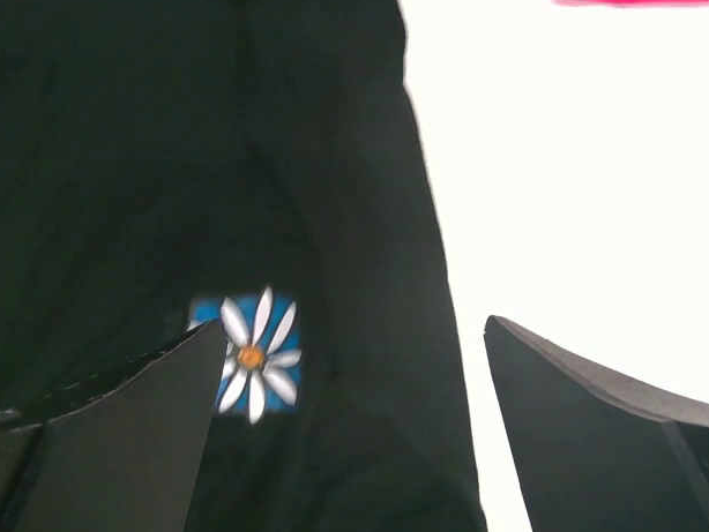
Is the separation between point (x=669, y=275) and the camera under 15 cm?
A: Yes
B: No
B
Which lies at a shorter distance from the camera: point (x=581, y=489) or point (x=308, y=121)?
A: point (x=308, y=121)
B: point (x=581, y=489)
B
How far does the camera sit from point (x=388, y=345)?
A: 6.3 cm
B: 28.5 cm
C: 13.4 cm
B
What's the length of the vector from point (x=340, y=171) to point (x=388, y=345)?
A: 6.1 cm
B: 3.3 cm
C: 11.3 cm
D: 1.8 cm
C
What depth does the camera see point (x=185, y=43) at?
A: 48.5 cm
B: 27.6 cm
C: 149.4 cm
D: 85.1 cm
B
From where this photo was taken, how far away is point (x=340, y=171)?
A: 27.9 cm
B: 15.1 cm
A
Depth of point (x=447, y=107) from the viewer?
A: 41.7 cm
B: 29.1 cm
B
